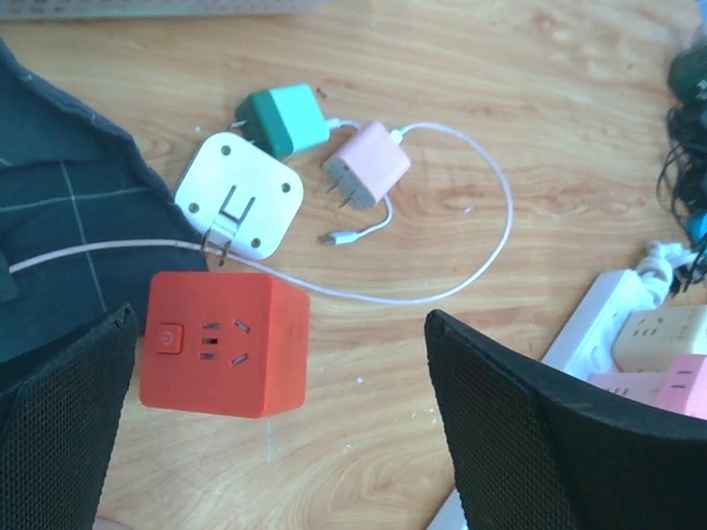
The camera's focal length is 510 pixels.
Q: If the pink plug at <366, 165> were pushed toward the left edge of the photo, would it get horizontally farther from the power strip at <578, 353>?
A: yes
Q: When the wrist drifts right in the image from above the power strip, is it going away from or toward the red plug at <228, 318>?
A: away from
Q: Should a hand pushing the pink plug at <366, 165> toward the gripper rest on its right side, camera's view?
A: yes
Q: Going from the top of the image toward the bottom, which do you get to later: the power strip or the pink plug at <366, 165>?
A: the power strip
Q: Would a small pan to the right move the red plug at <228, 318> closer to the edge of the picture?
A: yes
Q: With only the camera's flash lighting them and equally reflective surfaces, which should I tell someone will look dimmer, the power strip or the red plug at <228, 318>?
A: the power strip
